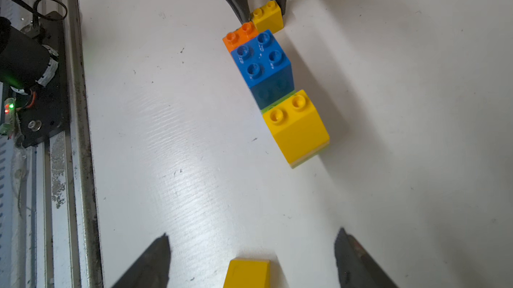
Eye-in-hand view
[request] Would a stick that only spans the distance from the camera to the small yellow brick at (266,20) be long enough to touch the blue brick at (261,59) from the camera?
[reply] yes
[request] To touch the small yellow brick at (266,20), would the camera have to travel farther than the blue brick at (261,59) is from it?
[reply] yes
